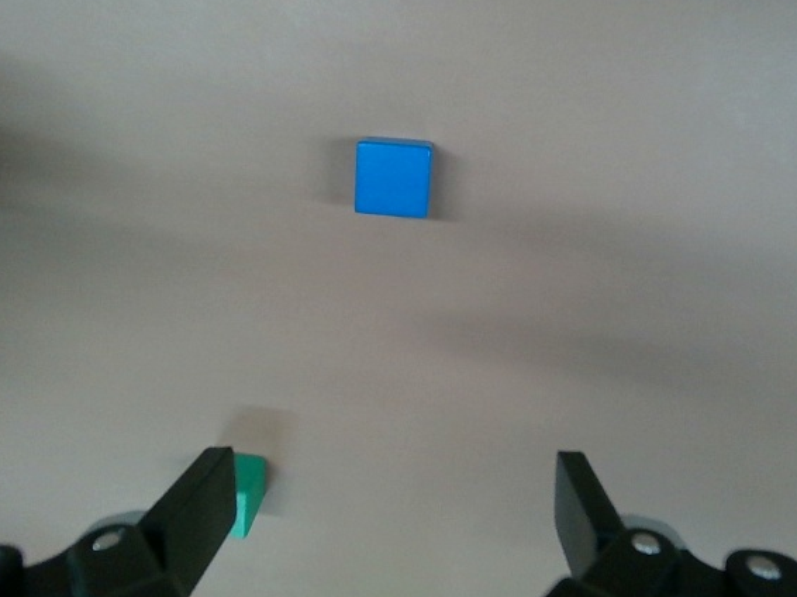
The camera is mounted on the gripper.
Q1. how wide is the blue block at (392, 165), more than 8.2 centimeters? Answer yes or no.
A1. No

